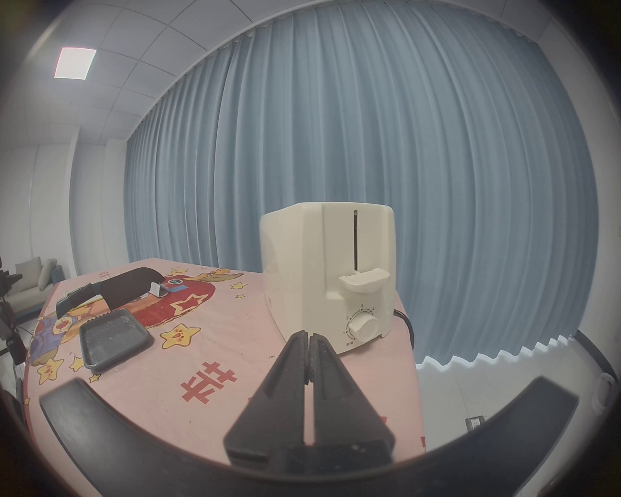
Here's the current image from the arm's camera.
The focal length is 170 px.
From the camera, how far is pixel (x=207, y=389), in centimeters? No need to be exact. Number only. 11
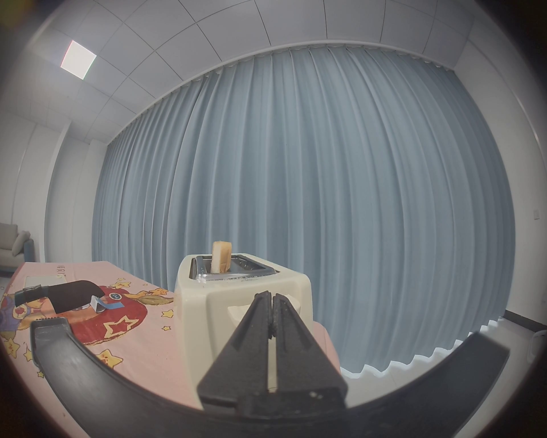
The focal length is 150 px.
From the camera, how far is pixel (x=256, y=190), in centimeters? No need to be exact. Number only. 86
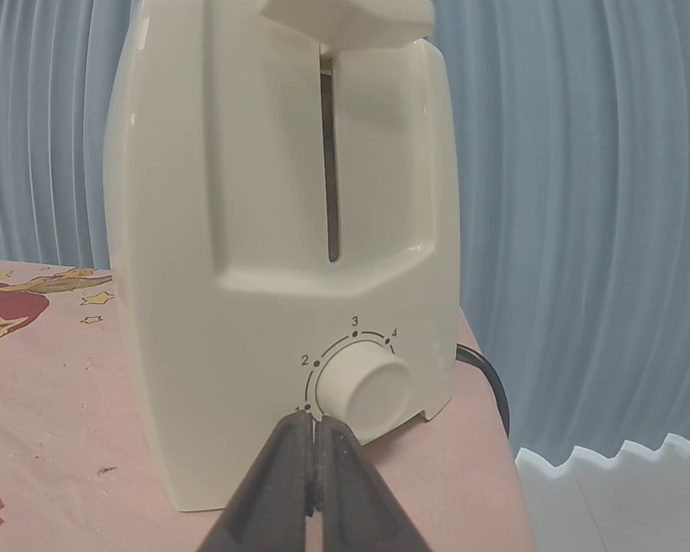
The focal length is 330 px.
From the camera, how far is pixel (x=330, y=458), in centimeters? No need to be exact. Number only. 7
